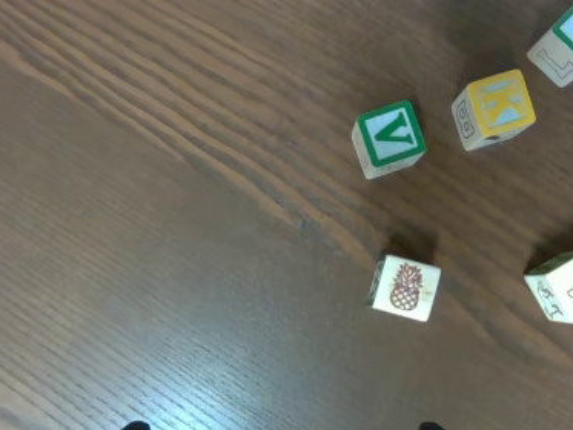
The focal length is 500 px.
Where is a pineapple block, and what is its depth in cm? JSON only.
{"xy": [404, 283], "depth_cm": 26.4}
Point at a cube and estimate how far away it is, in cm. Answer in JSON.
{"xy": [572, 284], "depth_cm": 26.0}
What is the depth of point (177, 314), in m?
0.301
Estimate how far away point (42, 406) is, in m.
0.305
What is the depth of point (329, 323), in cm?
29.7
